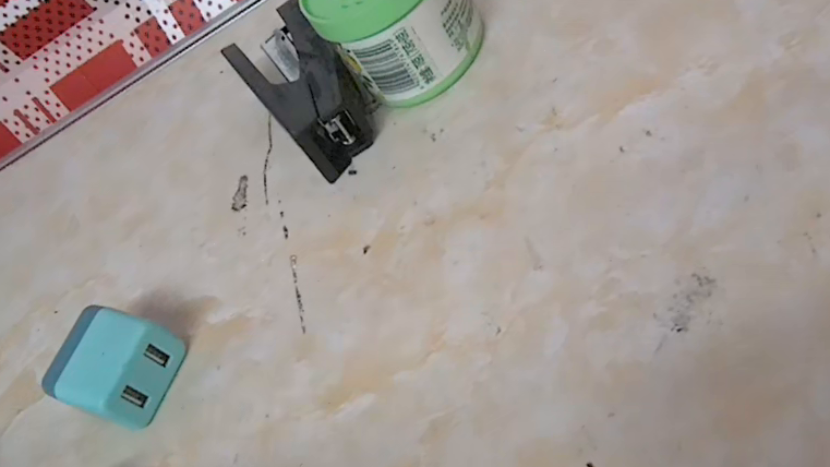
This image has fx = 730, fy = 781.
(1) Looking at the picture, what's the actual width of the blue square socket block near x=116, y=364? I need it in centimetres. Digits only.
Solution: 4.9
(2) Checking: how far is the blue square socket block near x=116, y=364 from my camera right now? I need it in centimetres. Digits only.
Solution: 29.8
